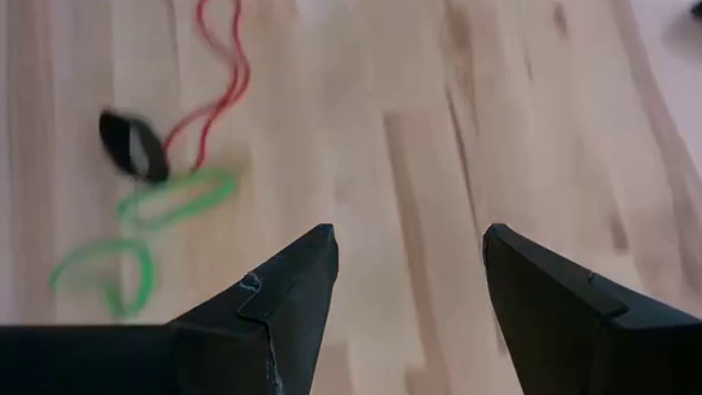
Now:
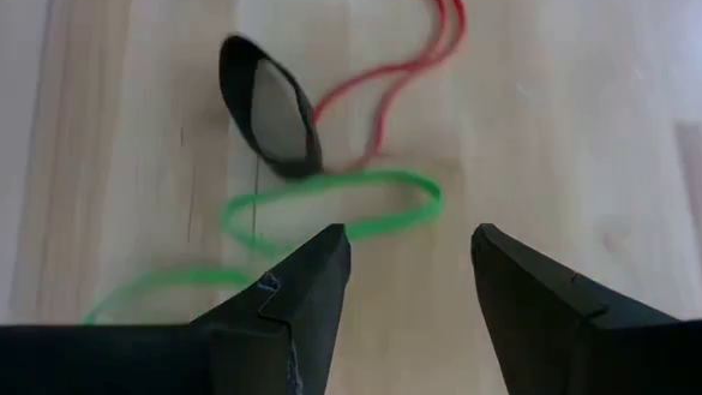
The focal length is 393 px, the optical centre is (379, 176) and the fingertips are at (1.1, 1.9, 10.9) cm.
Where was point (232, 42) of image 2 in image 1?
[103, 113]
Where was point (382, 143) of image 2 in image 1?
[205, 155]
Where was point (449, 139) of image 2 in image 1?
[244, 147]
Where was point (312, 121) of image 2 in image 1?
[160, 149]
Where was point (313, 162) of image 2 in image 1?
[164, 173]
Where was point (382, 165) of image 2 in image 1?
[206, 168]
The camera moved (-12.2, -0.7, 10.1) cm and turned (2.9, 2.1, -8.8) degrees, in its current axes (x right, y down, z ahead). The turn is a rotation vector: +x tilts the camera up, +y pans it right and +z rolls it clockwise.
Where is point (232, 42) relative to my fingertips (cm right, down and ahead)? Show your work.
Same point in image 1: (103, 113)
Lens distortion: small
Corrected for the turn = (103, 113) rotated by (-2.9, -2.1, 8.8) degrees = (96, 89)
Parallax in x = 96 - 232 = -136 px
Pixels from centre = 96 - 379 = -283 px
Depth = (focal length * move right - pixels from centre * move ahead) / parallax = (393 * (-12.2) - (-283) * 10.1) / (-136) = (-4794.6 - (-2858.3)) / (-136) = -1936.3 / (-136) = 14.2 cm
Right of the camera = (x - centre x) * depth / focal length = (232 - 379) * 14.2 / 393 = -5.3 cm
Down from the camera = (y - centre y) * depth / focal length = (42 - 176) * 14.2 / 393 = -4.8 cm
Offset = (right, down, depth) - fingertips = (-5.3, -4.8, 14.2) - (1.1, 1.9, 10.9) = (-6.4, -6.7, 3.3) cm
Between the fingers? no
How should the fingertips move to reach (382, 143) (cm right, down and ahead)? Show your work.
Same point in image 1: (205, 155)
Lens distortion: small
Corrected for the turn = (205, 155) rotated by (-2.9, -2.1, 8.8) degrees = (192, 147)
Parallax in x = 192 - 382 = -190 px
Pixels from centre = 192 - 379 = -187 px
Depth = (focal length * move right - pixels from centre * move ahead) / parallax = (393 * (-12.2) - (-187) * 10.1) / (-190) = (-4794.6 - (-1888.7)) / (-190) = -2905.9 / (-190) = 15.3 cm
Right of the camera = (x - centre x) * depth / focal length = (382 - 379) * 15.3 / 393 = 0.1 cm
Down from the camera = (y - centre y) * depth / focal length = (143 - 176) * 15.3 / 393 = -1.3 cm
Offset = (right, down, depth) - fingertips = (0.1, -1.3, 15.3) - (1.1, 1.9, 10.9) = (-1.0, -3.2, 4.4) cm
Between the fingers? no
